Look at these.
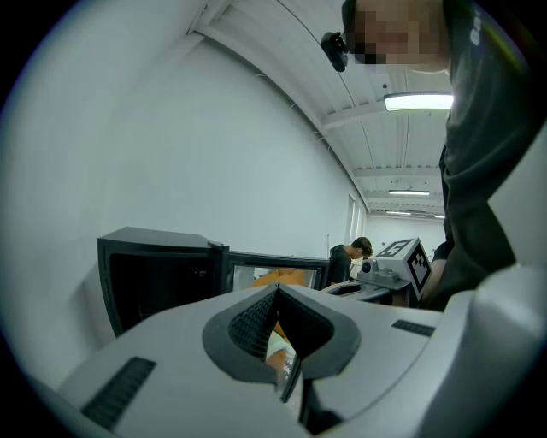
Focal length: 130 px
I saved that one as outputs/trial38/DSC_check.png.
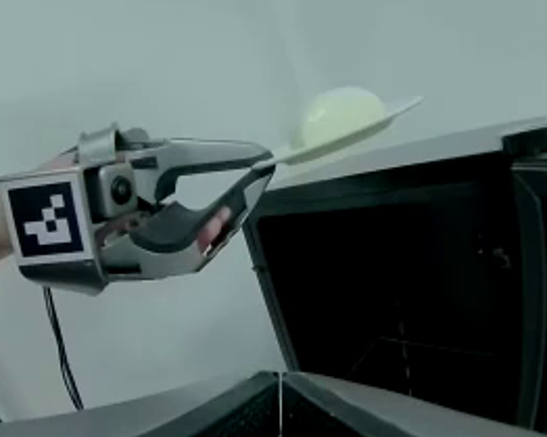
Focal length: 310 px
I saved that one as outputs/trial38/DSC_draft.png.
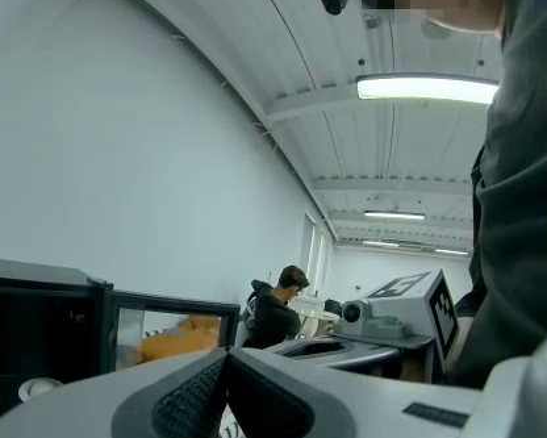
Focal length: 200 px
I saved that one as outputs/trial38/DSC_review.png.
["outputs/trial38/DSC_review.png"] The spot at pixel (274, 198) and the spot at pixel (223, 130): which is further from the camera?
the spot at pixel (274, 198)
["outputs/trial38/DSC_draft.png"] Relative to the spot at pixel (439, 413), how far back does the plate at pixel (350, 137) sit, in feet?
0.5 feet
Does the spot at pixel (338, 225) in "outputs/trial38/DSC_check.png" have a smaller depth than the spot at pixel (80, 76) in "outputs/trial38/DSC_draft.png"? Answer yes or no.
no
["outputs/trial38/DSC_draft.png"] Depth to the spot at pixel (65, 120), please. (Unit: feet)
1.9 feet
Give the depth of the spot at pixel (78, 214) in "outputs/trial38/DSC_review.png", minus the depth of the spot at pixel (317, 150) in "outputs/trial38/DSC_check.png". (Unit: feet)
-4.1 feet
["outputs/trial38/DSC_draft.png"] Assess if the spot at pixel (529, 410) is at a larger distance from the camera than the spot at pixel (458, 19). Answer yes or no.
no
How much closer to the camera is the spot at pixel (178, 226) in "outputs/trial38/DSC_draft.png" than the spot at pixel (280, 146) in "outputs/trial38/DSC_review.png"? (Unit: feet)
7.8 feet
